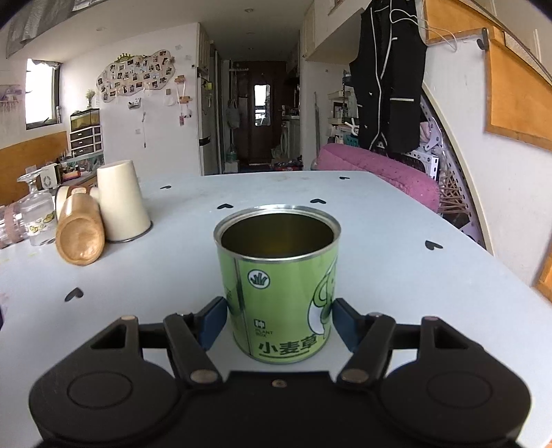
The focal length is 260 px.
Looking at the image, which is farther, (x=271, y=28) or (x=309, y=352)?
(x=271, y=28)

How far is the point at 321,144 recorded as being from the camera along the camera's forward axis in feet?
7.51

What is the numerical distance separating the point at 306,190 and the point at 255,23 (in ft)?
8.40

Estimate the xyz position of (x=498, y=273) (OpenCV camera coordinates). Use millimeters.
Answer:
(264, 41, 228)

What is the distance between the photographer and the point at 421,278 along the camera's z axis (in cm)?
23.4

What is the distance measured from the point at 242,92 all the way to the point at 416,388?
4.56 metres

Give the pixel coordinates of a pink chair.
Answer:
(380, 172)

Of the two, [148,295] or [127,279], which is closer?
[148,295]

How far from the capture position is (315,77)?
2.03 m

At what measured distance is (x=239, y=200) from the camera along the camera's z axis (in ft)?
1.46

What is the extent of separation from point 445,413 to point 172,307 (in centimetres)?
21.0

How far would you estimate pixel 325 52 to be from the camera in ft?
5.31

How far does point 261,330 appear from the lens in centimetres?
12.9

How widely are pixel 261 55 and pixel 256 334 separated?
167.13 inches

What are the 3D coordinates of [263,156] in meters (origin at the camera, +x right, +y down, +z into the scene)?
(-0.321, -1.455, 4.322)

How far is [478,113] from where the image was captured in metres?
0.39

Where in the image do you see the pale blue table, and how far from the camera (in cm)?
(380, 248), 29.1 cm

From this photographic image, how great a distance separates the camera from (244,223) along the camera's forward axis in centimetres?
15.4

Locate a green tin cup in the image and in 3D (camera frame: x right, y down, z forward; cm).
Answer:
(279, 289), at (-0.1, 2.3, 11.6)

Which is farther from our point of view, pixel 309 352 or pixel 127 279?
pixel 127 279
